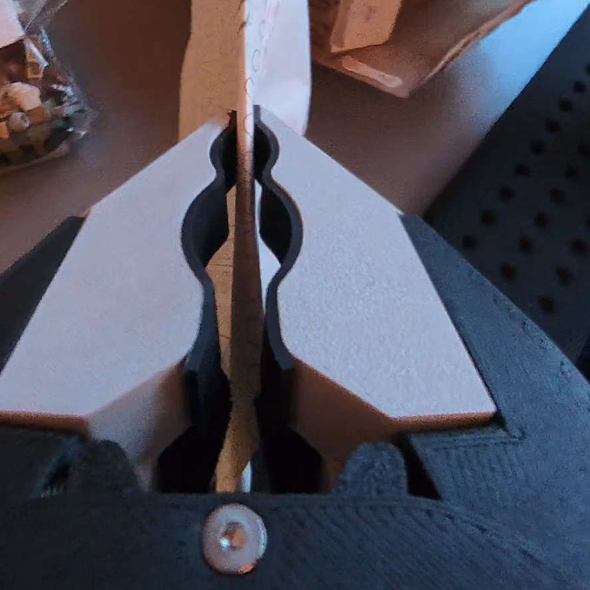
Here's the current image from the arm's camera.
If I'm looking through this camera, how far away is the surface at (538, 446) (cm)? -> around 7.0 centimetres
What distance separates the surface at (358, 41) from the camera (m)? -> around 0.276 metres
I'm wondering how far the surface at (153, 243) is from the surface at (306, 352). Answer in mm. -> around 32 millimetres
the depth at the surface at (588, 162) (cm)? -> around 33.0 centimetres
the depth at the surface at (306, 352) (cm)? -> around 7.6 centimetres
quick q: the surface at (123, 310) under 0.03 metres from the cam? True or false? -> false
